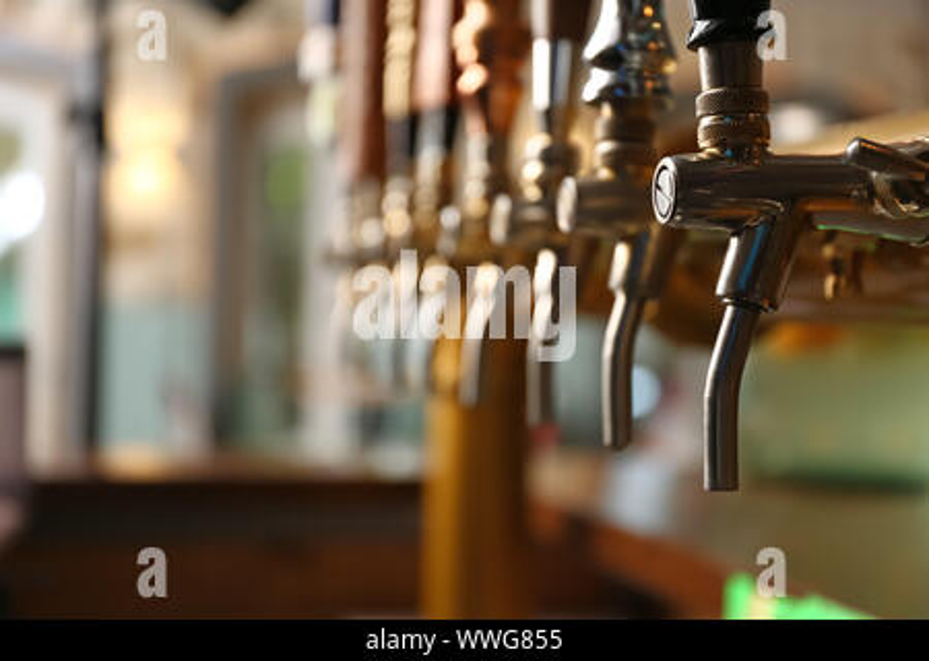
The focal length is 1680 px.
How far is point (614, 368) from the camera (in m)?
0.79
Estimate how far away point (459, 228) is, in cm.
103.0
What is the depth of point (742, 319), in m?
0.69
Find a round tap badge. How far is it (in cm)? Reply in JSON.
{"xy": [663, 193], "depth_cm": 69.8}
